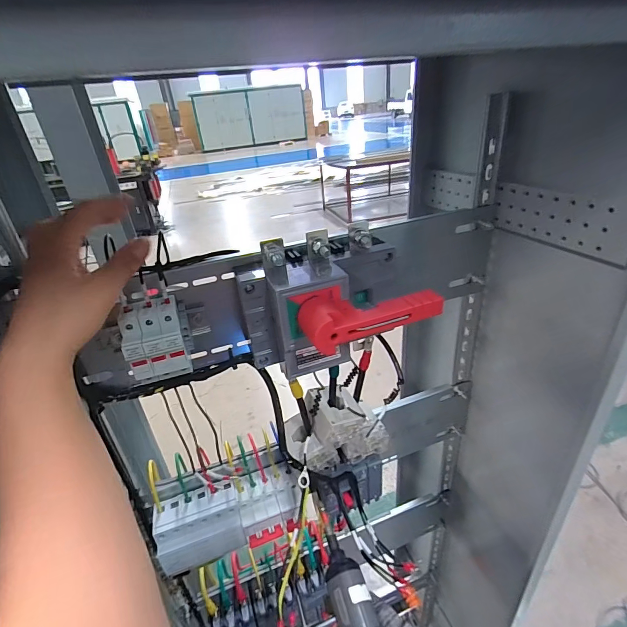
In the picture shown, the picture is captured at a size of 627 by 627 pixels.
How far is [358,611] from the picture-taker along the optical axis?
313 millimetres

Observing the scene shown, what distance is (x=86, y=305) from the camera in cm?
27.2

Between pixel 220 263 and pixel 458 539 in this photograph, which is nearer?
pixel 220 263

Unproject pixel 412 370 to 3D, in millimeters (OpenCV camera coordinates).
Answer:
(222, 127, 814)

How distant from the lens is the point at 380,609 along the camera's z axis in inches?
12.73

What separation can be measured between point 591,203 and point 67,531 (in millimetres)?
527

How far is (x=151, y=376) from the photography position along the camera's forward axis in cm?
37.6

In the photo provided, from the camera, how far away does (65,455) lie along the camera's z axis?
240mm

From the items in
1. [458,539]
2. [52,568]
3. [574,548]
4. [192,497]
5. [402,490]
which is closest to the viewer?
[52,568]

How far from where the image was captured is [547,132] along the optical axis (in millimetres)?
428

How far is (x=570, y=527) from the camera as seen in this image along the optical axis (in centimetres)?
134.8

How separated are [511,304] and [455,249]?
0.117 m

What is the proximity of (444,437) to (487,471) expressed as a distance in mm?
91

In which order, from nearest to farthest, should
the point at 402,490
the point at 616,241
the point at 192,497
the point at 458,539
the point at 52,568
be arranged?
the point at 52,568 → the point at 616,241 → the point at 192,497 → the point at 458,539 → the point at 402,490

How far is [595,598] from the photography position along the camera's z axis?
46.48 inches

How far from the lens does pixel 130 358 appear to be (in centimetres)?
34.2

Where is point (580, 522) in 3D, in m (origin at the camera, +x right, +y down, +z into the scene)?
(0.988, 0.773, 1.349)

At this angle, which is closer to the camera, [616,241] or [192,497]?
[616,241]

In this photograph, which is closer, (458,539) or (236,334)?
(236,334)

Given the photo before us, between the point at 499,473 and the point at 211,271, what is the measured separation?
597 mm

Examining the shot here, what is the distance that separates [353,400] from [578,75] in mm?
450

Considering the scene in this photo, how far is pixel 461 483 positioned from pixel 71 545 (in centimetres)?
74.5

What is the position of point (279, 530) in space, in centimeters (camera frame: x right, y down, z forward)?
(-4.7, 30.5, 51.1)
